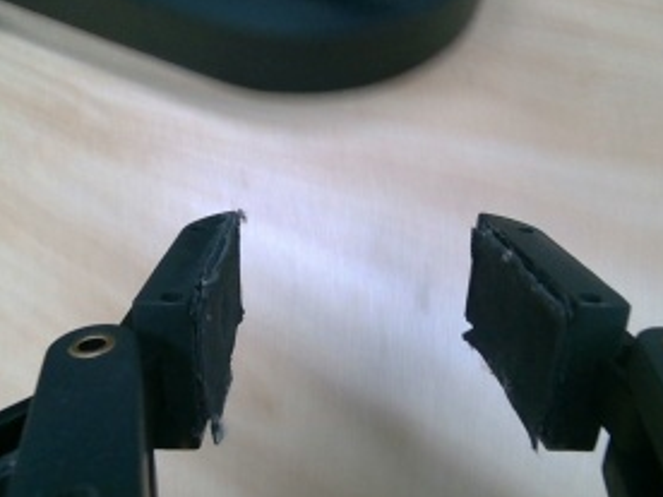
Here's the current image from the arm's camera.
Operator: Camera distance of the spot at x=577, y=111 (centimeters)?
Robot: 19.0 cm
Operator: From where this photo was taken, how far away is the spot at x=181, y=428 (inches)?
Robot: 3.0 in
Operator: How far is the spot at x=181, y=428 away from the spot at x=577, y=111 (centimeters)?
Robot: 17.6 cm
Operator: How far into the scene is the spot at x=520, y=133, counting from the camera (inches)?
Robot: 7.3 in
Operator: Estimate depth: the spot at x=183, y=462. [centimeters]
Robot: 13.3 cm
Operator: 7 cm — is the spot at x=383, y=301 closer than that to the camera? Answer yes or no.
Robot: no
